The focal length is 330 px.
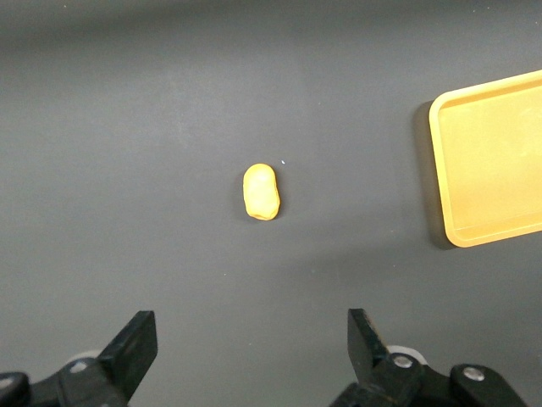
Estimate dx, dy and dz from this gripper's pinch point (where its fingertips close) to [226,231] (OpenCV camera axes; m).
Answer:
(-0.072, -0.019, 0.412)

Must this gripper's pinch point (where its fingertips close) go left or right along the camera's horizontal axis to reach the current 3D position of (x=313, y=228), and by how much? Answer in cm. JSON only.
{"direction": "right", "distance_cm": 8.1}

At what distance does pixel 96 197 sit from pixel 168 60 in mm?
260

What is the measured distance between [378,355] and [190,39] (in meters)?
0.552

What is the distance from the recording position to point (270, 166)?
56.1 centimetres

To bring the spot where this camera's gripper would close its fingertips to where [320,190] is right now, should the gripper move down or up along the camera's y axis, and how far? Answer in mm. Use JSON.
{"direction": "up", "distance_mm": 91}

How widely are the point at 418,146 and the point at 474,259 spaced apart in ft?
0.760

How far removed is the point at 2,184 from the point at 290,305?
1.776 ft

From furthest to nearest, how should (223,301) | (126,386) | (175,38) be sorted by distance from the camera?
(223,301) → (175,38) → (126,386)

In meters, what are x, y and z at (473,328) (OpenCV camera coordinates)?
(0.376, 0.228, 0.610)

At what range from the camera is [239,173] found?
0.562 m

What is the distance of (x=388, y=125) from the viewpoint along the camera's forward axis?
552mm

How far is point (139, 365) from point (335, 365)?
56.4 centimetres

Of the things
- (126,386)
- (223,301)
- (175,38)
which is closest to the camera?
(126,386)

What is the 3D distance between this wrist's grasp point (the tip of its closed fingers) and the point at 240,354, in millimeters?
496

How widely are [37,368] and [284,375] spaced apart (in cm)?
46.1

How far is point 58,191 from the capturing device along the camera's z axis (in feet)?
1.835

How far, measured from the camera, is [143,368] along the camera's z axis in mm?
137

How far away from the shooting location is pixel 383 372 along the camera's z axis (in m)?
0.101

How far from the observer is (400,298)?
0.599m

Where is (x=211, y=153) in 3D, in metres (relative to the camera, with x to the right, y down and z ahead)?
(-0.105, -0.091, 0.555)

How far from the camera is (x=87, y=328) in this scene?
597 mm

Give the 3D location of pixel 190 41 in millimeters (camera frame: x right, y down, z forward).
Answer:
(-135, -269, 528)

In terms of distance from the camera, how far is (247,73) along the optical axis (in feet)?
1.761

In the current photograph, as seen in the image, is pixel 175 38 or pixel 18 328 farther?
pixel 18 328

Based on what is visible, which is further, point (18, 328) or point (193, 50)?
point (18, 328)

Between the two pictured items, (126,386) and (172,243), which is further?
(172,243)
